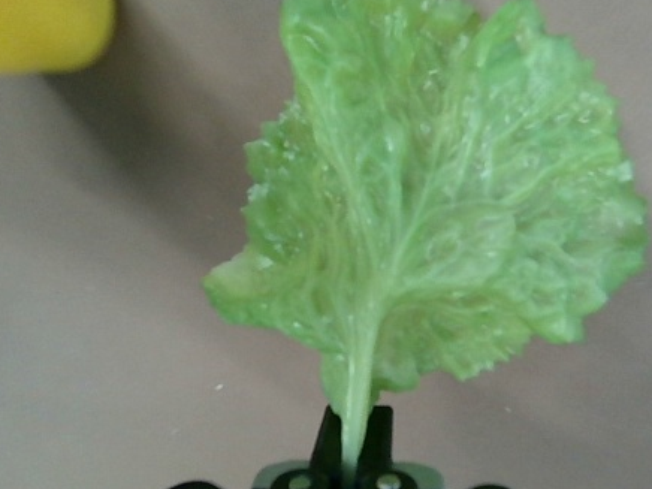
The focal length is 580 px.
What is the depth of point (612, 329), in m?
0.197
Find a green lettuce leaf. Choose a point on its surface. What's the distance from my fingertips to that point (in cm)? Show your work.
Where the fingertips would meet: pixel (362, 442), depth ~ 16.4 cm
Green lettuce leaf: pixel (444, 210), depth ~ 14.3 cm
Forward = object depth - fingertip depth = 14.3 - 16.4 = -2.1 cm
Right of the fingertips ~ 2.2 cm
Down from the fingertips ~ -6.5 cm
Total distance = sqrt(forward**2 + right**2 + down**2) = sqrt((-2.1)**2 + 2.2**2 + (-6.5)**2) = 7.2 cm
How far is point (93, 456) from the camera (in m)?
0.253
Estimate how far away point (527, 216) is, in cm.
14.7
